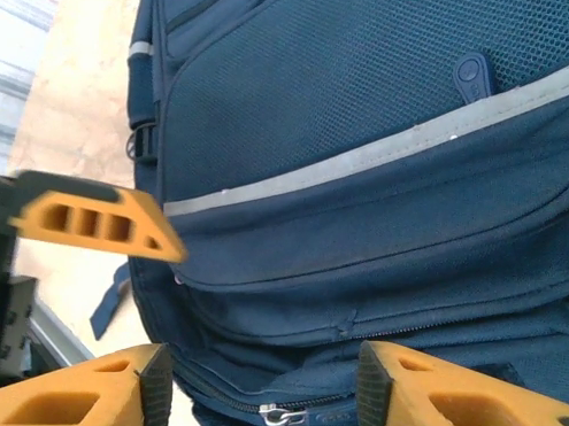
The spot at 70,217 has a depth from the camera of 160 mm.
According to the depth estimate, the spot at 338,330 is 189 mm from the camera.
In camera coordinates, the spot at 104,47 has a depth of 519 mm.
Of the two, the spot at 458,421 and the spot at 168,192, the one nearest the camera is the spot at 458,421.
